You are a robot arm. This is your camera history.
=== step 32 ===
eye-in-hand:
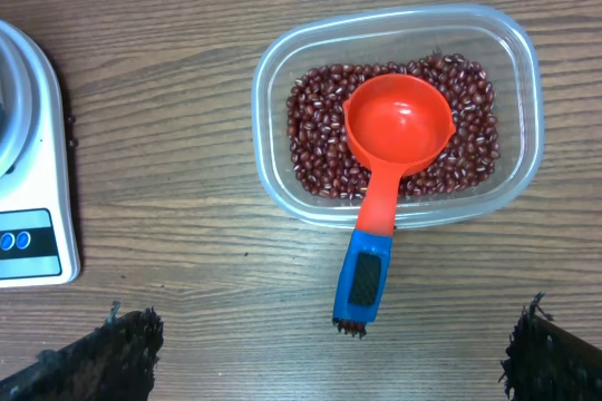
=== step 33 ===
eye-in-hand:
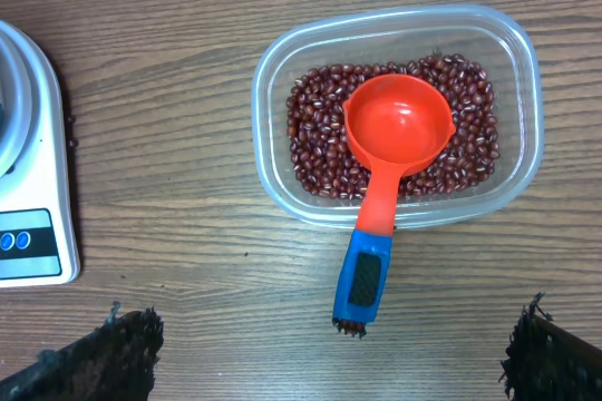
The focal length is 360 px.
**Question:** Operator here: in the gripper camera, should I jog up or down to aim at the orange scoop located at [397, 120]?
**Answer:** Up

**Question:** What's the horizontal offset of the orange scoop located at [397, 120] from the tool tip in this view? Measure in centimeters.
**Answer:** 3.6 cm to the right

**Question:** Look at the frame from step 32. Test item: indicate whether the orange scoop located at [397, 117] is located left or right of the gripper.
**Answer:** Right

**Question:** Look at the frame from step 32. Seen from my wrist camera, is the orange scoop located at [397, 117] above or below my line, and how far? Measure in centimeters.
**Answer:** 2.2 cm up

